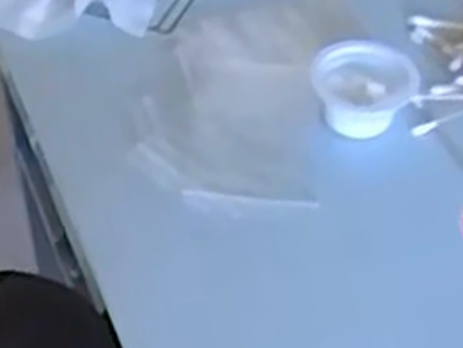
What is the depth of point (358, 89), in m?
0.572
